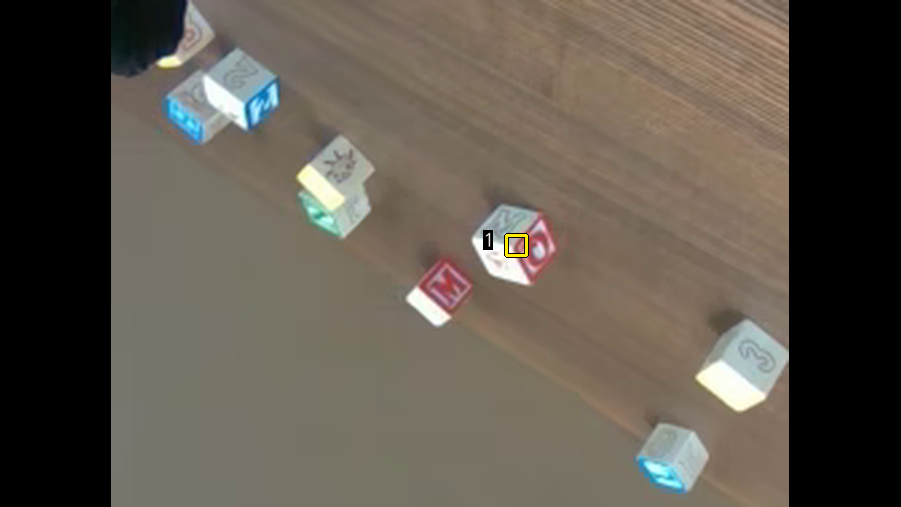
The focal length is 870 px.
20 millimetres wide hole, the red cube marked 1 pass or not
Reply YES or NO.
NO
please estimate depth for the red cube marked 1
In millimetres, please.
Approximately 460 millimetres.
